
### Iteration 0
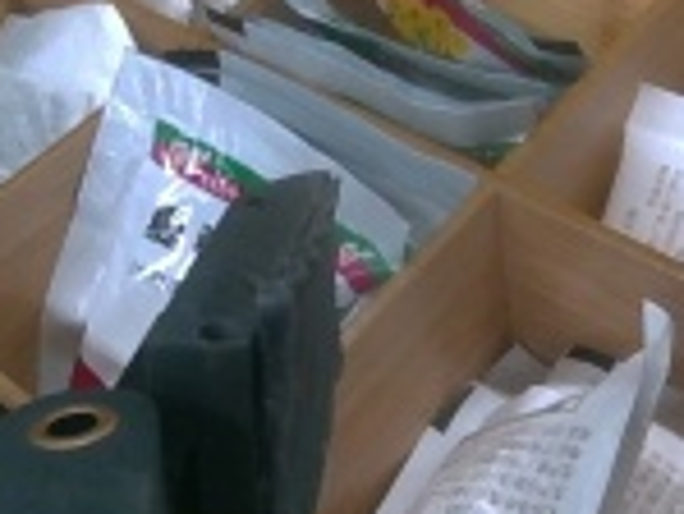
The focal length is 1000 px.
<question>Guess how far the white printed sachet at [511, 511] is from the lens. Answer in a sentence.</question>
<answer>The picture puts the white printed sachet at [511, 511] at a depth of 0.127 meters.</answer>
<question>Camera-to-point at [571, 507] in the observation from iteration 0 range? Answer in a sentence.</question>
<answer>The z-distance from the camera to the point at [571, 507] in the observation from iteration 0 is 0.122 meters.</answer>

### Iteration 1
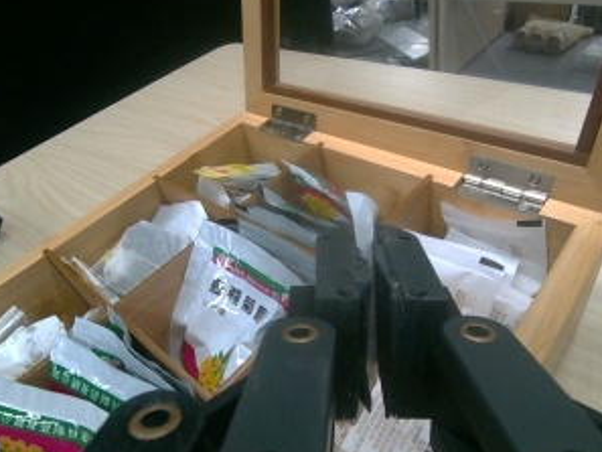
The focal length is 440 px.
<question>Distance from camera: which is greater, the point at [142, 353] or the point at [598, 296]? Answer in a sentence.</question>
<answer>Of the point at [142, 353] and the point at [598, 296], the one sitting further away is the point at [598, 296].</answer>
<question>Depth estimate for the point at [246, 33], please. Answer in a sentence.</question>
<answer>The distance between the lens and the point at [246, 33] is 0.279 meters.</answer>
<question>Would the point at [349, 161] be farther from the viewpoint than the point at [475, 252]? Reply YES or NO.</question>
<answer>YES</answer>
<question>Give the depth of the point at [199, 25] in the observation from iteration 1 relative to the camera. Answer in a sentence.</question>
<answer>The point at [199, 25] in the observation from iteration 1 has a depth from the camera of 1.073 meters.</answer>

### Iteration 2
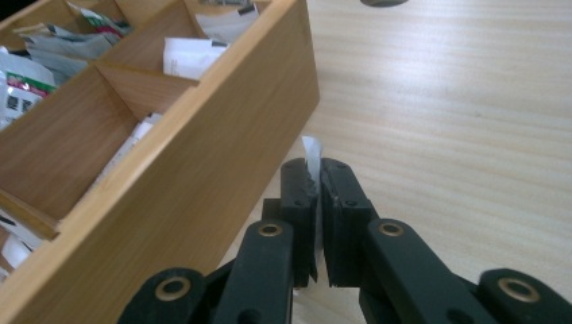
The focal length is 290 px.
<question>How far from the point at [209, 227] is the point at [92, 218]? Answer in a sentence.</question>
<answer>Taking depth into account, the point at [92, 218] and the point at [209, 227] are 0.054 meters apart.</answer>
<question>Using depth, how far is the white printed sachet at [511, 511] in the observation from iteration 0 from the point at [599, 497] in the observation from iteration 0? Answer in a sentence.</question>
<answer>The actual distance between the white printed sachet at [511, 511] in the observation from iteration 0 and the point at [599, 497] in the observation from iteration 0 is close to 0.012 meters.</answer>

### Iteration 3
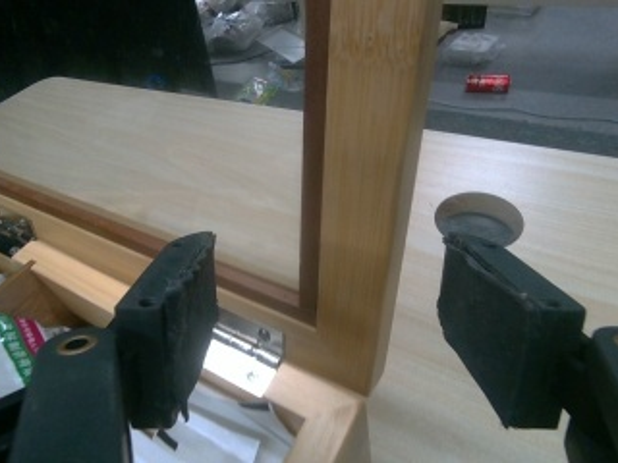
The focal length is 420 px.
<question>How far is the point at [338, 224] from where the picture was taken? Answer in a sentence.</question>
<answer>The point at [338, 224] appears at a camera distance of 0.099 meters.</answer>
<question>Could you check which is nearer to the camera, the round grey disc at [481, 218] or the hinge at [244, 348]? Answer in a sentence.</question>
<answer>Looking at the round grey disc at [481, 218] and the hinge at [244, 348], what sits nearer the lens is the hinge.</answer>
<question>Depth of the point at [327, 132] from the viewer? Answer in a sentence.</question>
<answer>The z-distance from the camera to the point at [327, 132] is 0.090 meters.</answer>
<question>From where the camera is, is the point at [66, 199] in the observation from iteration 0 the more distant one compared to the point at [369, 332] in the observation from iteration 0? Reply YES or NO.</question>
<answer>YES</answer>
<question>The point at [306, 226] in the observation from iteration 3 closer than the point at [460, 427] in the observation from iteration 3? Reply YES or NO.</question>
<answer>YES</answer>

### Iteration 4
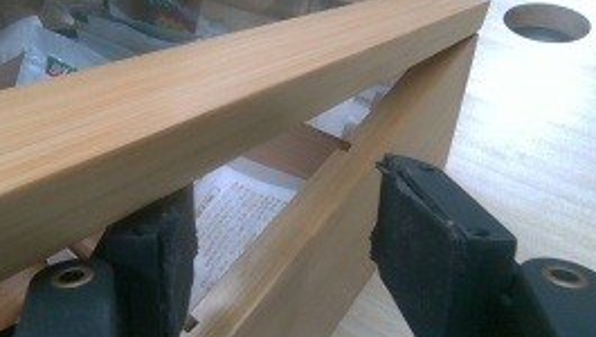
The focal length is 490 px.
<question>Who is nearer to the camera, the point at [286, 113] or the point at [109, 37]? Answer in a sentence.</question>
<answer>Checking the point at [286, 113] against the point at [109, 37], the one with less depth is the point at [286, 113].</answer>
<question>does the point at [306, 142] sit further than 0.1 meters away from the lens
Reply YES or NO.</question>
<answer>YES</answer>
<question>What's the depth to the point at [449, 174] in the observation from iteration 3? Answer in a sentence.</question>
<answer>Measured from the camera, the point at [449, 174] in the observation from iteration 3 is 0.288 meters away.</answer>
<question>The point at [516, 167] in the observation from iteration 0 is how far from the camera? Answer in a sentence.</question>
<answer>The point at [516, 167] in the observation from iteration 0 lies at roughly 0.157 meters from the camera.</answer>
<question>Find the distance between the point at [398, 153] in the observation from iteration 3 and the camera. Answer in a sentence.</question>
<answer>The picture puts the point at [398, 153] in the observation from iteration 3 at a depth of 0.085 meters.</answer>
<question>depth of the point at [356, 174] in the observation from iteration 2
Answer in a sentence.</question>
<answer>The range from the camera to the point at [356, 174] in the observation from iteration 2 is 0.165 meters.</answer>
